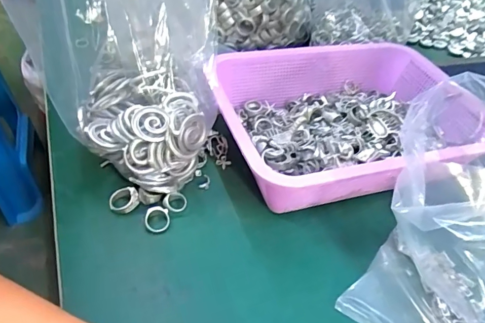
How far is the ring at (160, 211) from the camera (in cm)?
39.1
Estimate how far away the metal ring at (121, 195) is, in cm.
39.9
